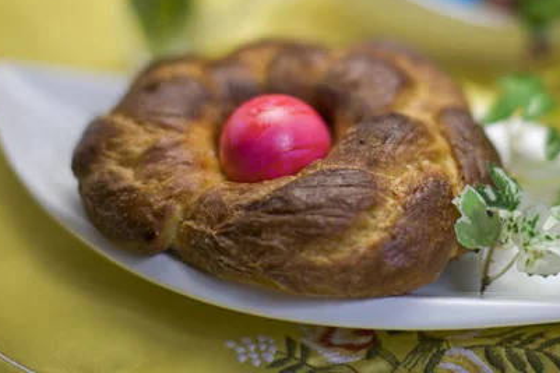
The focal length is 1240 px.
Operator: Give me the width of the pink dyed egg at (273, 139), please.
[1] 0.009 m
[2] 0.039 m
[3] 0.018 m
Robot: [2]
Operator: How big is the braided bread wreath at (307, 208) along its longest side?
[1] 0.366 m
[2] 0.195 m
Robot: [2]
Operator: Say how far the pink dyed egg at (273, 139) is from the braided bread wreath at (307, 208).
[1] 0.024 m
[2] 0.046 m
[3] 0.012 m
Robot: [2]
